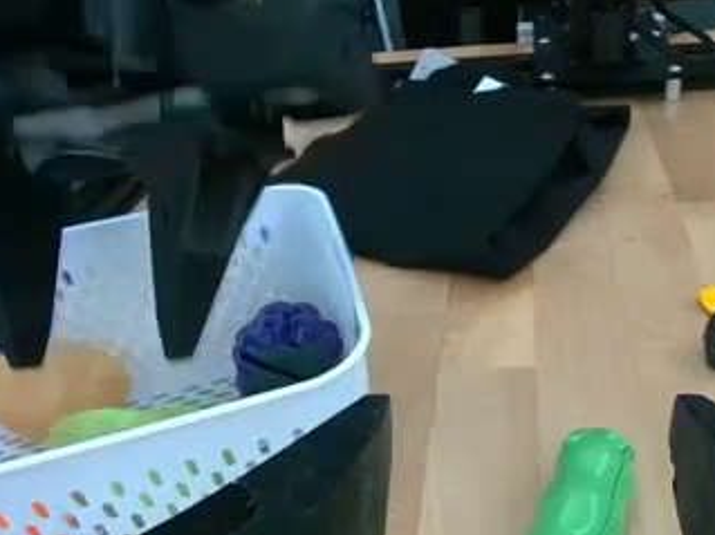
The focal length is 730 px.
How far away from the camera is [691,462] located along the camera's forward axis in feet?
0.290

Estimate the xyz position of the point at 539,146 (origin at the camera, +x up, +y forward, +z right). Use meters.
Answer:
(0.083, 0.492, 0.126)

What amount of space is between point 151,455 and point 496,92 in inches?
17.05

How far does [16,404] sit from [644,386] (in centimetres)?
27.1

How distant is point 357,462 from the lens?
82mm

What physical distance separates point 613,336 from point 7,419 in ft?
0.900

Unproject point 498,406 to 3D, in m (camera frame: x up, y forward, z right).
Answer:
(-0.062, 0.316, 0.063)

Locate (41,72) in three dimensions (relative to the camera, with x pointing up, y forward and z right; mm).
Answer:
(56, 228, -90)

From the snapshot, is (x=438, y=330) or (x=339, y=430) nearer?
(x=339, y=430)

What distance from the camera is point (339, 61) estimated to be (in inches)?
8.16

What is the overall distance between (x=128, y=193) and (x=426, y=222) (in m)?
0.236

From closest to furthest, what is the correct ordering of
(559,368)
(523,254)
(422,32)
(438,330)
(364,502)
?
(364,502), (559,368), (438,330), (523,254), (422,32)

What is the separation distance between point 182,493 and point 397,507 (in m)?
0.087

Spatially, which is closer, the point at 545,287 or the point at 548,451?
the point at 548,451

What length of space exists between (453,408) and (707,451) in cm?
24.0

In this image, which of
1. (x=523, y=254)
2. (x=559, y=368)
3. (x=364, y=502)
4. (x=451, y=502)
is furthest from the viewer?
(x=523, y=254)

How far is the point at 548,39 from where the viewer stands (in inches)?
25.99

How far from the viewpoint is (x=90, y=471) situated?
218 millimetres

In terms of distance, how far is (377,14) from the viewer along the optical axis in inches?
36.93

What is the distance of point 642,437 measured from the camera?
285 millimetres

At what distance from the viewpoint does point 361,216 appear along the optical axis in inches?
18.31

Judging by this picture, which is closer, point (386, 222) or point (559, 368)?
point (559, 368)

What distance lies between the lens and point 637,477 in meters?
0.268
